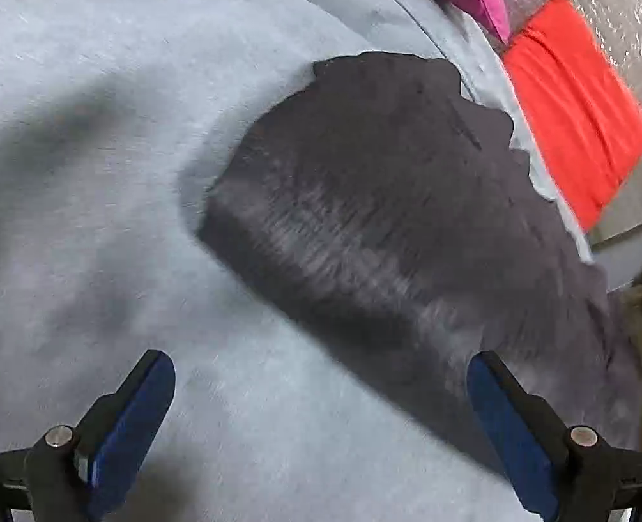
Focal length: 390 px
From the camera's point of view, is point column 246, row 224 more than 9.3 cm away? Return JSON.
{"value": true}
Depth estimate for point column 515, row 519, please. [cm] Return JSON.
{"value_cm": 22.6}
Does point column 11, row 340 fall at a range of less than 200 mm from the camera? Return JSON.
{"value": true}
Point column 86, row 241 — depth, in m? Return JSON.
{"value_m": 0.125}
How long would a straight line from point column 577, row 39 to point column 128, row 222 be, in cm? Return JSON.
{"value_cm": 82.6}
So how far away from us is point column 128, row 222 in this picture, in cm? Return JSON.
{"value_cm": 13.9}
